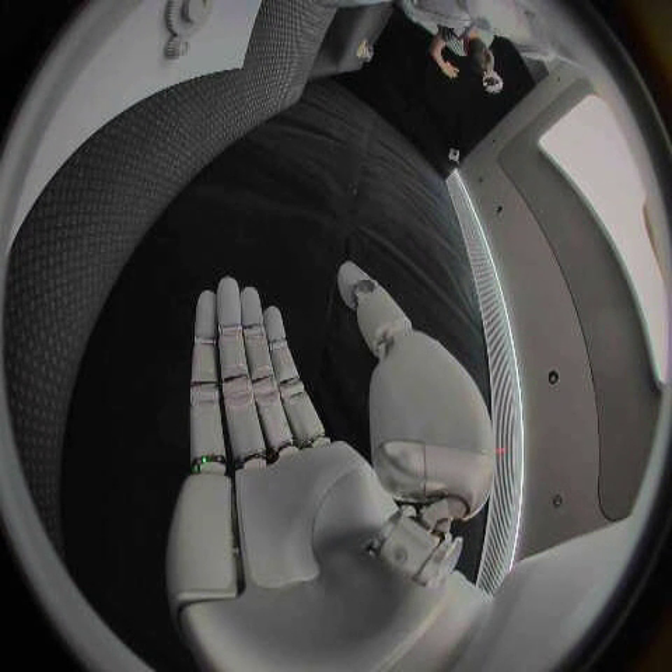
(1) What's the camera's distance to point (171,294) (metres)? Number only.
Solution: 0.438
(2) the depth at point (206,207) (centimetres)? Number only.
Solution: 56.9
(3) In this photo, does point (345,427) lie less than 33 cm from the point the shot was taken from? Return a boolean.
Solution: false
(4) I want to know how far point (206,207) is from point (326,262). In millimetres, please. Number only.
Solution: 525
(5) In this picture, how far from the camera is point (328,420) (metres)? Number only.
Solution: 0.604
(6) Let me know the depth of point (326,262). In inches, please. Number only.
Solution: 30.6
